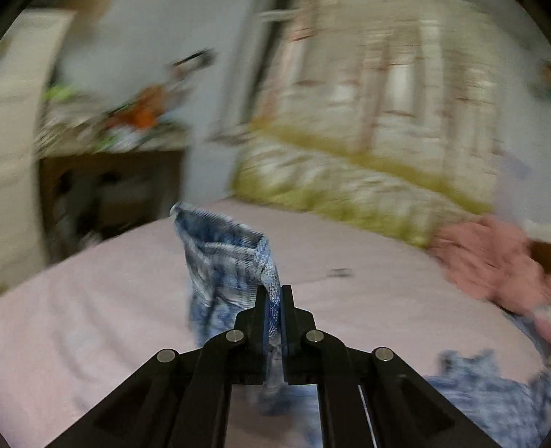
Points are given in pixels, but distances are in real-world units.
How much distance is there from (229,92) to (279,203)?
2.673ft

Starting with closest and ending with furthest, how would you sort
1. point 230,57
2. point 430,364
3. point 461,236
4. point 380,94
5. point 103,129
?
1. point 430,364
2. point 103,129
3. point 461,236
4. point 380,94
5. point 230,57

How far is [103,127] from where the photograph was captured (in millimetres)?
752

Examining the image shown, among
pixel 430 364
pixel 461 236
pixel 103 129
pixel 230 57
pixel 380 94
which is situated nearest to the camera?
pixel 430 364

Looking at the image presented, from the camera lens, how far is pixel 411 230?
1060mm

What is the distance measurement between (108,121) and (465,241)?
1860 millimetres

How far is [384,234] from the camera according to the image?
113.1 centimetres

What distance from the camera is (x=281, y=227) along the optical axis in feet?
2.895

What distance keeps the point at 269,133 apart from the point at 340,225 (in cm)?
58.0

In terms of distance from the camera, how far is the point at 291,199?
1163mm

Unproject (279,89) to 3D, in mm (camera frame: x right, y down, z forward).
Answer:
(24, -688, 996)

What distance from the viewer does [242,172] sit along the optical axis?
111.3 cm

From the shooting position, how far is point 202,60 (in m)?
1.152

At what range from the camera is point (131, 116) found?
3.070ft

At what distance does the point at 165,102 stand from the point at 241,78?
1.750 ft

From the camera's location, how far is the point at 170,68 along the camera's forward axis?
1153 mm

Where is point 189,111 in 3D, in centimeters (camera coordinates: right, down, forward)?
(-56.5, -75.1, 127.5)

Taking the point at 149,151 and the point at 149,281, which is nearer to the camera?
the point at 149,281

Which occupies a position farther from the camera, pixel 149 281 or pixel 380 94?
pixel 380 94

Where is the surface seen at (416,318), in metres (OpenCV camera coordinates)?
(0.382, 0.249, 0.480)

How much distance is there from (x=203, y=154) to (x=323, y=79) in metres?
0.850

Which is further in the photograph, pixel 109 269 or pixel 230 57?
pixel 230 57

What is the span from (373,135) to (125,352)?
128.6 cm
